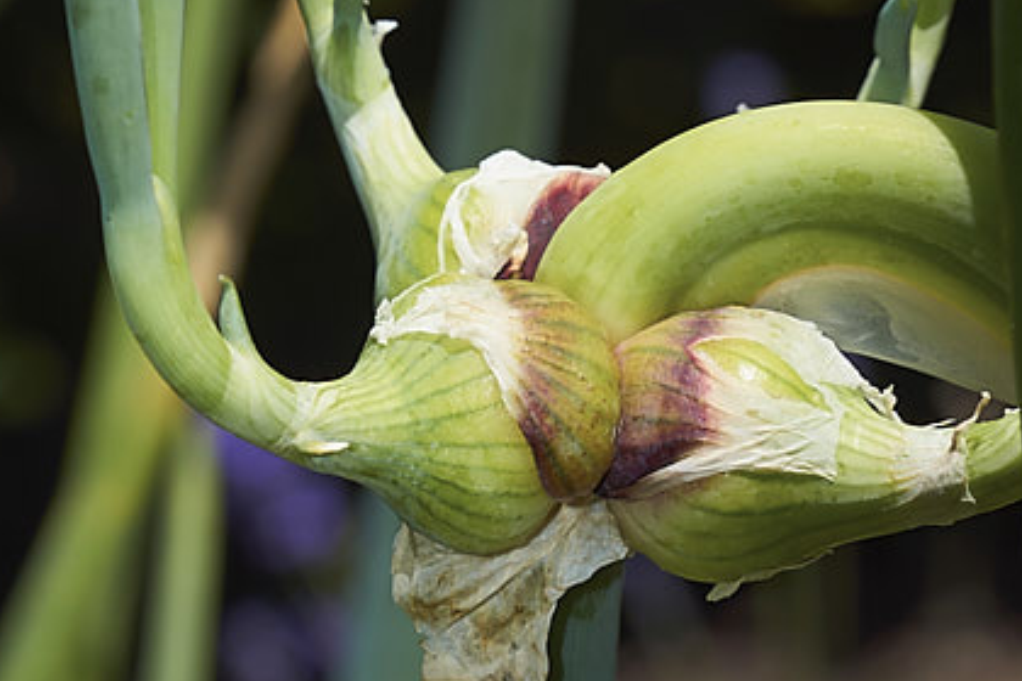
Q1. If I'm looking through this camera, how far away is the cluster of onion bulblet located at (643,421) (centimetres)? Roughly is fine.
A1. It's about 23 cm away.

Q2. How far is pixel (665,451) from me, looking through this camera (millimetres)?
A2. Approximately 233 mm.

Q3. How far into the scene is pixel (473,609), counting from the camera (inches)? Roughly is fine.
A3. Close to 9 in.

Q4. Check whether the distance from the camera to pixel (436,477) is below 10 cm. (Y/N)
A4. N

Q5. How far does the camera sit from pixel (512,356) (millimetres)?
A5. I'd estimate 230 mm.

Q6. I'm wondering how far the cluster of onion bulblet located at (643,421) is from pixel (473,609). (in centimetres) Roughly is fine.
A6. roughly 2 cm

